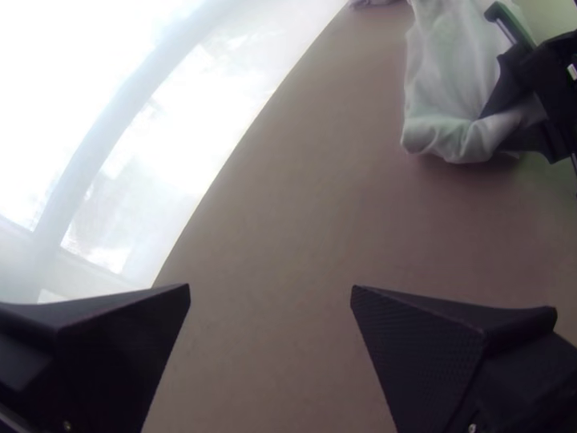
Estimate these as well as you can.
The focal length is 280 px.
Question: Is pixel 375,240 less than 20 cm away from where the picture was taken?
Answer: No.

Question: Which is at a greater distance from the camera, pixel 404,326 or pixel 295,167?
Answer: Pixel 295,167.

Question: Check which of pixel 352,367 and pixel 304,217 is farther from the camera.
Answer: Pixel 304,217.

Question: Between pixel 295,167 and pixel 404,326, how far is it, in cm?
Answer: 28.2 cm.

